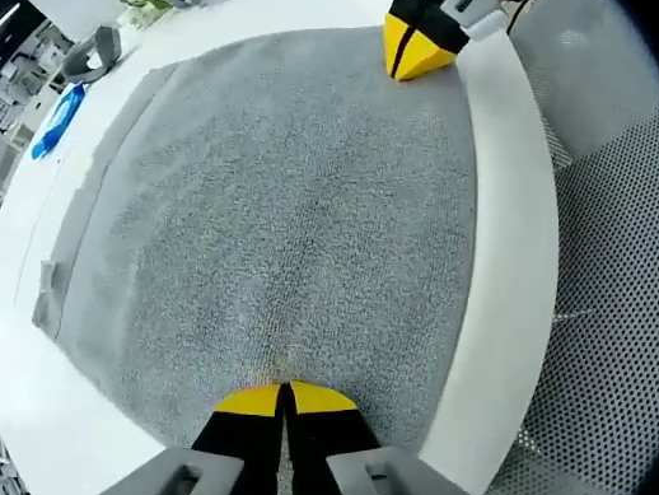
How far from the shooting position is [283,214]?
0.142 m

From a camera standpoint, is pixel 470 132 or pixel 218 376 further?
pixel 470 132

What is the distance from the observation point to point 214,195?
153 mm

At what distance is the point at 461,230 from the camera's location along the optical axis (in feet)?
0.417

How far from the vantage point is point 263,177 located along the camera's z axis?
151 mm

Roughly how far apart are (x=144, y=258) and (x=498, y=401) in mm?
226

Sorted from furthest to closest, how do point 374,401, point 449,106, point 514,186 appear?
1. point 449,106
2. point 514,186
3. point 374,401

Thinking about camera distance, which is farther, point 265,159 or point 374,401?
point 265,159

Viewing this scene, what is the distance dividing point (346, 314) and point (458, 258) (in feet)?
0.203

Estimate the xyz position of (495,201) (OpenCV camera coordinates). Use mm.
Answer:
(94, -26, 129)

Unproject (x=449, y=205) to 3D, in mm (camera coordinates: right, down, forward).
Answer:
(64, -22, 132)

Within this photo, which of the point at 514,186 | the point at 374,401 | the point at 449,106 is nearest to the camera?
the point at 374,401

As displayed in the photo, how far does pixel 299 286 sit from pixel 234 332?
0.041 m

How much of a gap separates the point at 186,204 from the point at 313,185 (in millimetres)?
84

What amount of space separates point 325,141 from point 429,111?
0.074 meters

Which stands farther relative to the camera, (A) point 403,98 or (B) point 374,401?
(A) point 403,98

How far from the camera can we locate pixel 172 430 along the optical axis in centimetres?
11.1

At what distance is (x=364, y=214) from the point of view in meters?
0.136

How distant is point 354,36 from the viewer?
0.629 feet

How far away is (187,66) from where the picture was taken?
225 millimetres

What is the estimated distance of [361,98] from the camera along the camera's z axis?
0.530ft

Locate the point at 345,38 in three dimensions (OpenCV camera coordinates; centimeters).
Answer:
(2.2, -19.0, 19.1)

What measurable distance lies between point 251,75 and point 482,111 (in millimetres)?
184
